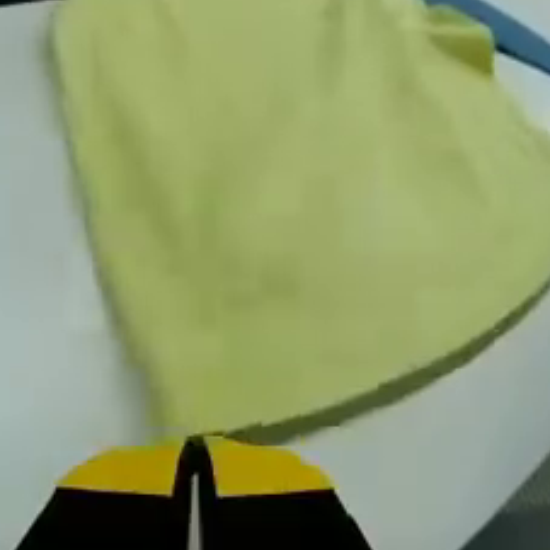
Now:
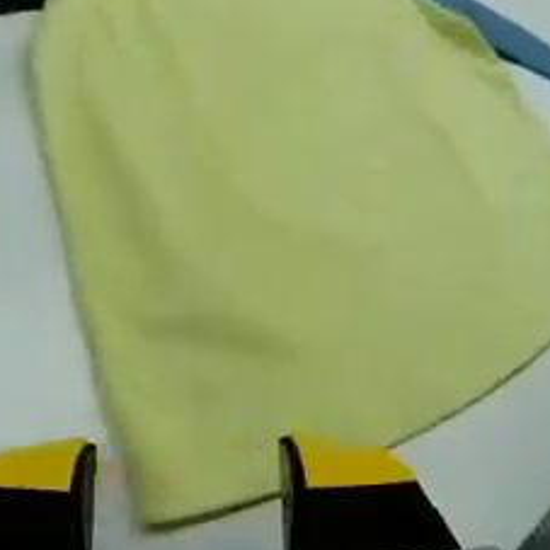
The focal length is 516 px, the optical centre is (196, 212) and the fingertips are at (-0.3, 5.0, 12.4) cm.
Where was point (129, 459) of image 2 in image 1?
[154, 413]
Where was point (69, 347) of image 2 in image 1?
[89, 325]
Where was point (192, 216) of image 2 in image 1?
[207, 195]
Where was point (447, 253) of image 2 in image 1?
[441, 229]
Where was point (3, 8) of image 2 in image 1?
out of view
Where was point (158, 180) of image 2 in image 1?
[175, 161]
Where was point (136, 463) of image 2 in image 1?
[160, 417]
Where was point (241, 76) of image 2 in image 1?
[251, 64]
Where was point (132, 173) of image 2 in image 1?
[150, 153]
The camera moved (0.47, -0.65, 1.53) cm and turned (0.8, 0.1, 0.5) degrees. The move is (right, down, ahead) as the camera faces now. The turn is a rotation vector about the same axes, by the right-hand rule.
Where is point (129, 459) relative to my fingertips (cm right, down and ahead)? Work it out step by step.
In image 1: (154, 413)
Lens distortion: too large to triangulate
Depth by eye ≈ 13.4 cm
Right of the camera ≈ -1.9 cm
Down from the camera ≈ 7.0 cm
From the fingertips = (right, down, depth) - fingertips = (-1.9, 7.0, 13.4) - (-0.3, 5.0, 12.4) = (-1.6, 2.0, 1.0) cm
Between the fingers? no
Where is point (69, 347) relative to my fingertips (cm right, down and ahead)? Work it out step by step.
In image 1: (89, 325)
Lens distortion: too large to triangulate
Depth by eye ≈ 15.0 cm
Right of the camera ≈ -3.9 cm
Down from the camera ≈ 4.1 cm
From the fingertips = (right, down, depth) - fingertips = (-3.9, 4.1, 15.0) - (-0.3, 5.0, 12.4) = (-3.6, -0.9, 2.6) cm
Between the fingers? no
